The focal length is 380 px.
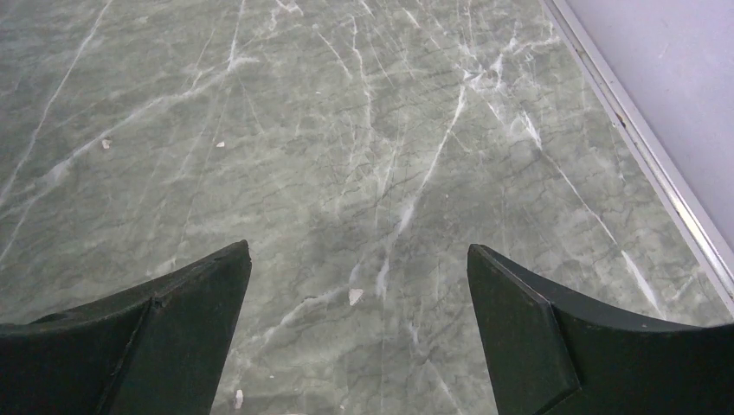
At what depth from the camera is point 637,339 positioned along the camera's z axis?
0.177 ft

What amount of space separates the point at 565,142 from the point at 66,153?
33.0 centimetres

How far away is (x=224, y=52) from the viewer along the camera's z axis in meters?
0.286

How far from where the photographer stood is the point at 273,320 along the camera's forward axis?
19.7 centimetres

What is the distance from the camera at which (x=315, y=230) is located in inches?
8.67

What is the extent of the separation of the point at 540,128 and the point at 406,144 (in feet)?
0.305

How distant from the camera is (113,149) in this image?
0.805 feet

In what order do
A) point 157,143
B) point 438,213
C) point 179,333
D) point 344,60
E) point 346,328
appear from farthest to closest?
point 344,60
point 157,143
point 438,213
point 346,328
point 179,333

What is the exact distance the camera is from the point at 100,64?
28.0 centimetres

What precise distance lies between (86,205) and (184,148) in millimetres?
66

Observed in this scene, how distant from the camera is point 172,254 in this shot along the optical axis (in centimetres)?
21.3

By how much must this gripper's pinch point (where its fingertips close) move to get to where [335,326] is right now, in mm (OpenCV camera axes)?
(-14, 44, 47)

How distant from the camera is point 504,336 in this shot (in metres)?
0.108

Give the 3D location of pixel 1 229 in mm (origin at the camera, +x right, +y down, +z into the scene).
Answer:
(-220, 14, 219)

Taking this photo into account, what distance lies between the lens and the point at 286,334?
19.4cm

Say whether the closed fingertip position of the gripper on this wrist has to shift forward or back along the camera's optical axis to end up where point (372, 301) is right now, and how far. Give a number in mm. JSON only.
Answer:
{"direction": "forward", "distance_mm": 53}

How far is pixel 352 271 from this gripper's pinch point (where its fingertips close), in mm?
63

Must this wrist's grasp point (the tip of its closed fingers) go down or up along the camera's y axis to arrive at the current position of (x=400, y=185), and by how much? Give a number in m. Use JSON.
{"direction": "up", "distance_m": 0.031}

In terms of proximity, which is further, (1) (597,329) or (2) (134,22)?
(2) (134,22)

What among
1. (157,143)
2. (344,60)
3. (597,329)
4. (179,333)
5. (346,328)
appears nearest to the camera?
(597,329)

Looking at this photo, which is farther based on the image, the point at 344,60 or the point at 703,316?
the point at 344,60

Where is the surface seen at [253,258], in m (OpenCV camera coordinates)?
(-0.068, 0.030, 0.213)

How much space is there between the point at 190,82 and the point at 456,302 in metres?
0.238

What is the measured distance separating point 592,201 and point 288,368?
20.1 cm

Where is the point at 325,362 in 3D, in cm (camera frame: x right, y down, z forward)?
(-2.4, 7.9, 18.8)

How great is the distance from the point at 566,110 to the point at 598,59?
6.4 centimetres

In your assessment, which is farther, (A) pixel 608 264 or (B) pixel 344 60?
(B) pixel 344 60
